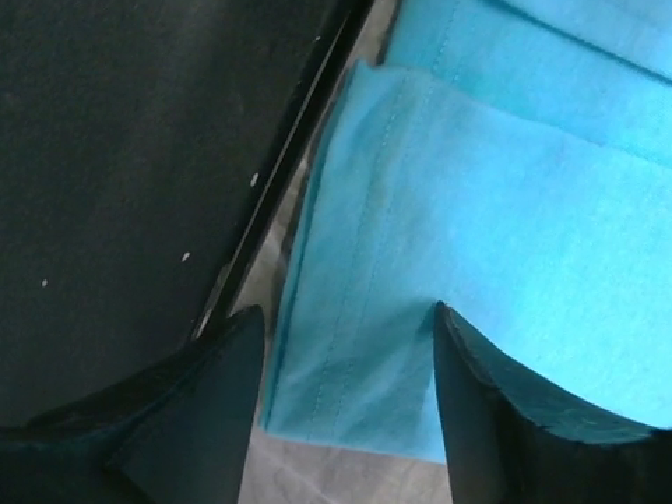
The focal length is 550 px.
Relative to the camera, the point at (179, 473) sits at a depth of 0.083 meters.
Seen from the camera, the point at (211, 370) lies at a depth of 0.100 meters.
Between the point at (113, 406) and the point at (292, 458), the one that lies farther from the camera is the point at (292, 458).
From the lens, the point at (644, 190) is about 0.147 meters away.
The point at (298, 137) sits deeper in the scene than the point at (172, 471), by 0.056 meters.
